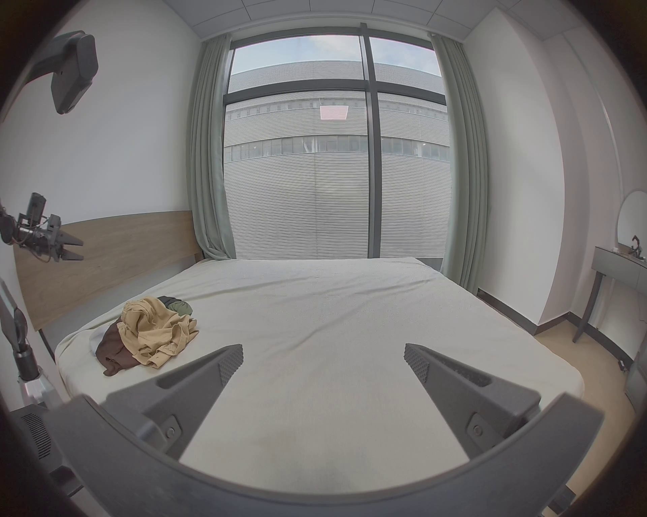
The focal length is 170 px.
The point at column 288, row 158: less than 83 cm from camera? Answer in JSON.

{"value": false}

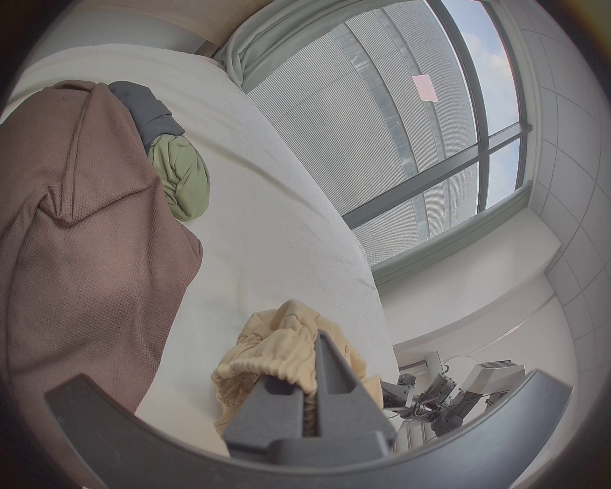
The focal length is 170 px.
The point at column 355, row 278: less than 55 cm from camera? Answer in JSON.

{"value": false}

